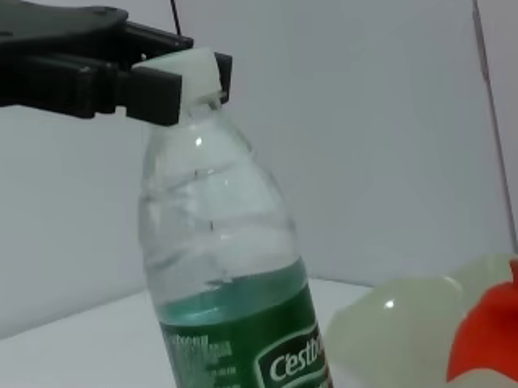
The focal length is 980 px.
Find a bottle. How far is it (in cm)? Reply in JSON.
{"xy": [226, 280], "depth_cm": 36.9}
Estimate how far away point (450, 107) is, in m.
0.71
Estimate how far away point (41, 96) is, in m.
0.36
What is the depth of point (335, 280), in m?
0.88
